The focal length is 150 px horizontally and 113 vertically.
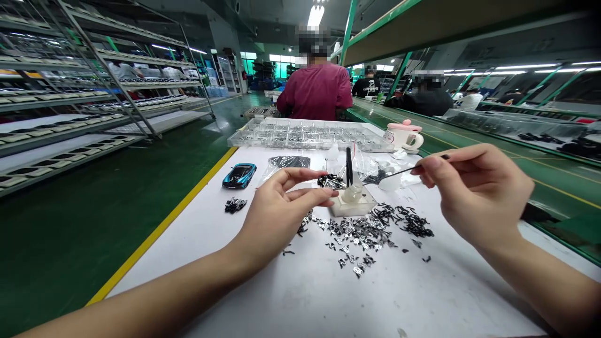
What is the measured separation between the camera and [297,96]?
3.421ft

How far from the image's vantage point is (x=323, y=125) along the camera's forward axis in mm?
670

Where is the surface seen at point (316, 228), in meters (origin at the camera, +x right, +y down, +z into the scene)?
(0.015, 0.120, 0.225)

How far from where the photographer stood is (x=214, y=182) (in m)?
0.302

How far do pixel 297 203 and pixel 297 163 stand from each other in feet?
0.801

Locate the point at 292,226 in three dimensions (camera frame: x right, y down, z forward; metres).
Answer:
(-0.011, 0.063, 0.123)

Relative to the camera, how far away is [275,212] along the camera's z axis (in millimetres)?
129

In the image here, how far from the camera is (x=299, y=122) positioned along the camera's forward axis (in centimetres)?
67.5

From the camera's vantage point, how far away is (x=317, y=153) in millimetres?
461

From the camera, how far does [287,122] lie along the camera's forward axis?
0.668 m

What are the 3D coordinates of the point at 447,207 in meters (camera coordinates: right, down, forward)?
(0.126, 0.046, 0.133)

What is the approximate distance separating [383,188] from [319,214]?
17.4cm

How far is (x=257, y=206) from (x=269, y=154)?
1.007 ft

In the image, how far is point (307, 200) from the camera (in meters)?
0.133

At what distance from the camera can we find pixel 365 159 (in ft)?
1.197

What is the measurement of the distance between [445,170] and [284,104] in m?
1.262
